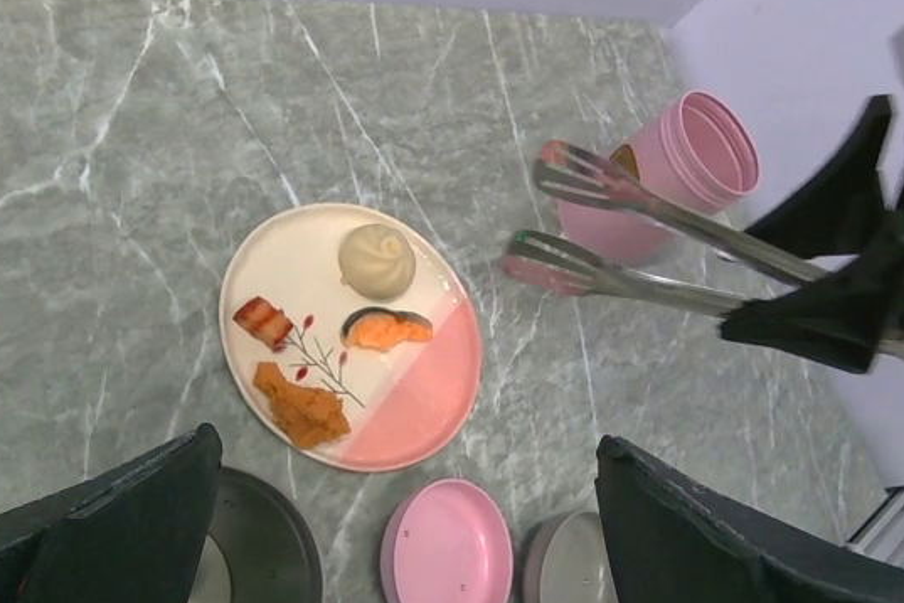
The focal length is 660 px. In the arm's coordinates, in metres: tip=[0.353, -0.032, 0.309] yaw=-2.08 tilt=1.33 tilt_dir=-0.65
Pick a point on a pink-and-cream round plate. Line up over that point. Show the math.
Pink-and-cream round plate: at (406, 394)
Where the gripper would land: (174, 570)
Error right in the image ≈ 0.145 m
Error up in the image ≈ 0.137 m
Image right, in the arm's axes = (cos(yaw), sin(yaw)) = (cos(-2.08), sin(-2.08)) = (-0.487, -0.873)
Image up, in the arm's axes = (-sin(yaw), cos(yaw)) = (0.873, -0.487)
Move = error right * image right + error up * image up = 0.145 * (-0.487, -0.873) + 0.137 * (0.873, -0.487) = (0.049, -0.193) m
New position = tip + move = (0.353, -0.032) + (0.049, -0.193) = (0.402, -0.225) m
Distance to move = sqrt(0.049^2 + (-0.193)^2) = 0.199 m
Lined up already (within 0.02 m)? 0.199 >= 0.02, so no
